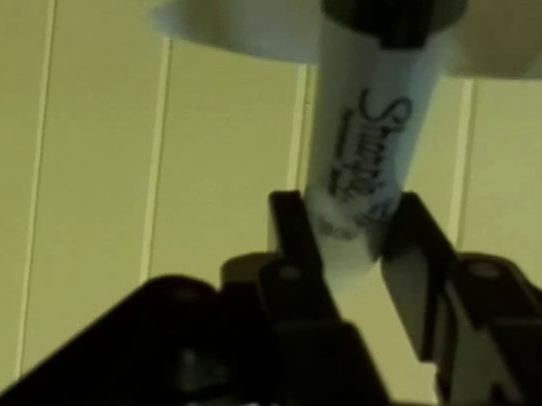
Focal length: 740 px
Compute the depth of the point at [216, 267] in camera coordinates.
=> 396 mm
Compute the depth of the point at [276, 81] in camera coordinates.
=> 377 mm
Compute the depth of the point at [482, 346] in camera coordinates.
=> 107 mm
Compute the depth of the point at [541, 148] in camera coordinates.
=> 332 mm
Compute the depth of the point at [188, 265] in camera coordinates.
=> 403 mm
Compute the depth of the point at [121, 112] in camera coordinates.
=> 414 mm
